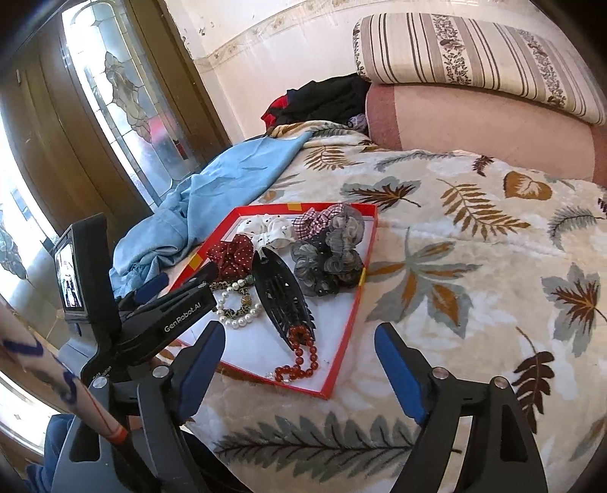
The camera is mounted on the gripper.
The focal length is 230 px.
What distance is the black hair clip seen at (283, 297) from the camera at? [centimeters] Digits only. 23.5
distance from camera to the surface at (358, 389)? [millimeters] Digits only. 183
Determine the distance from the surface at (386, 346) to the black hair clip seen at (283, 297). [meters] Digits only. 0.150
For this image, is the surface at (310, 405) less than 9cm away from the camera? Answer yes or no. no
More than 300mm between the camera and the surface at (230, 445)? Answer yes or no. no
